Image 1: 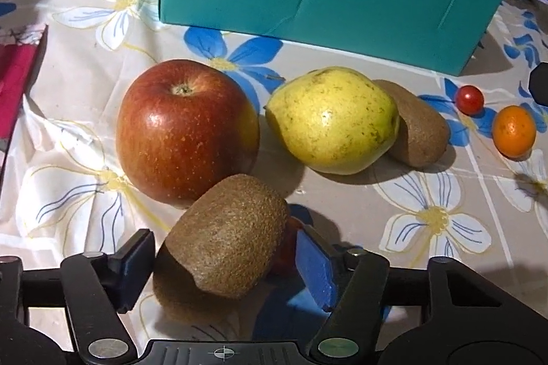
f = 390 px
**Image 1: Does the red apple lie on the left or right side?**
Left.

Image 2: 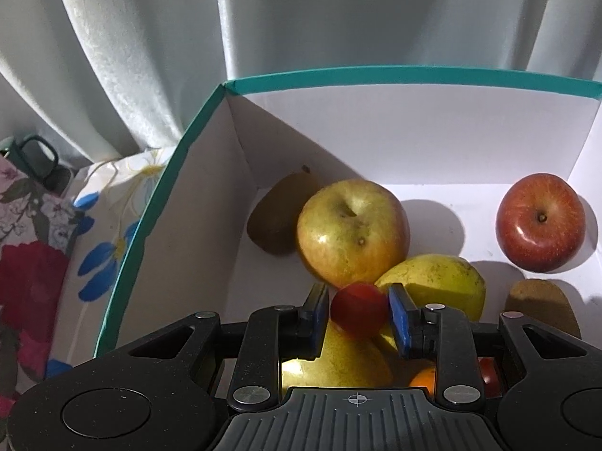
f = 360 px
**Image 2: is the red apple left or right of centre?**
Right.

